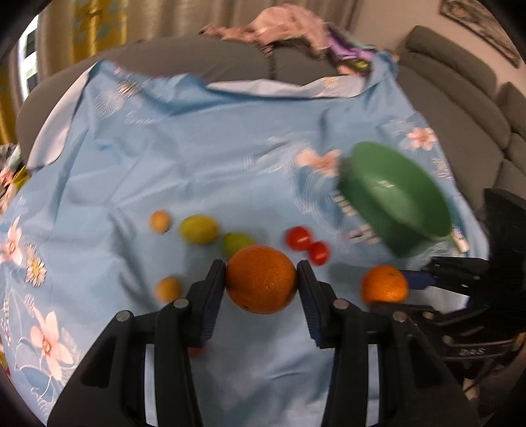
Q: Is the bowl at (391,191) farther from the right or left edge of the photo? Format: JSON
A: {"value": "left"}
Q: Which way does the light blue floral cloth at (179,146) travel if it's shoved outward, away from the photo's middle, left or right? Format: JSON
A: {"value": "left"}
